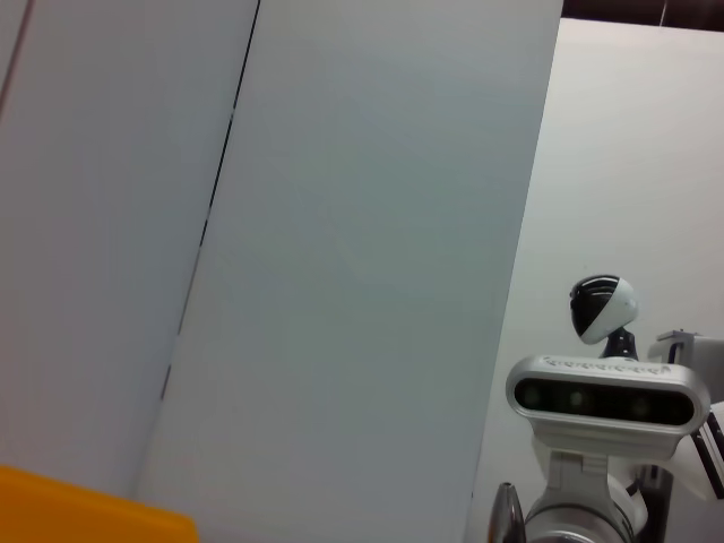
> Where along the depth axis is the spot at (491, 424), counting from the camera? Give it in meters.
2.73 m.
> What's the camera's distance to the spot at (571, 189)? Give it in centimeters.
295 cm.
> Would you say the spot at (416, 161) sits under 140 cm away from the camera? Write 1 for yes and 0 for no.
1
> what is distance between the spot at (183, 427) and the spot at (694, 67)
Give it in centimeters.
299 cm.
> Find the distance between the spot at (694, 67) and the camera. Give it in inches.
121 in.
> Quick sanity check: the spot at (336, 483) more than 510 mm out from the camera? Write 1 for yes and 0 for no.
1
